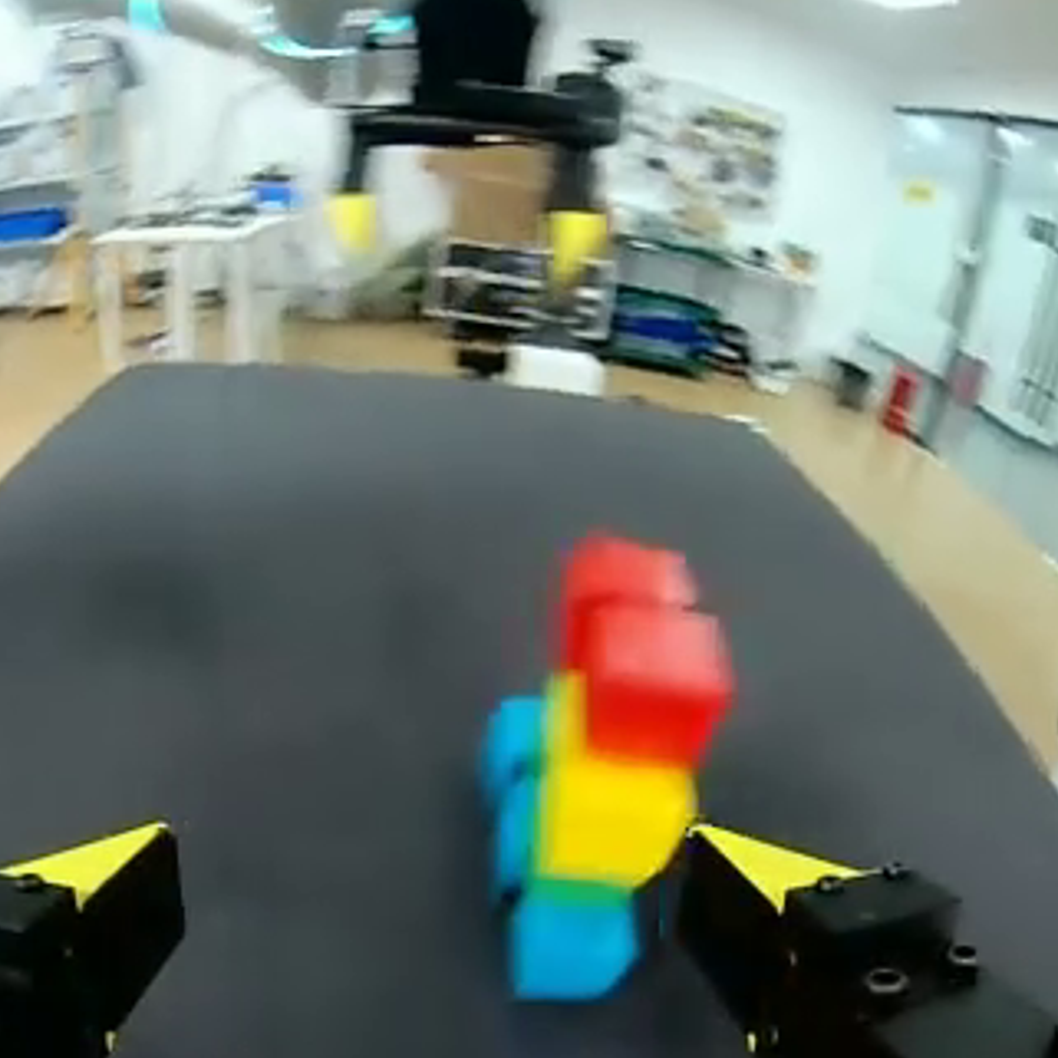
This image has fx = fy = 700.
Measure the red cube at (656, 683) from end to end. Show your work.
True span: about 3.7 cm
Endpoints: (648, 758), (665, 608)
Span in pixels = sqrt((665 - 648)^2 + (758 - 608)^2) = 151 px
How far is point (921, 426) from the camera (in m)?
3.737
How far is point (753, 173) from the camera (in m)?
3.583
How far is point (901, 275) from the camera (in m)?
3.669
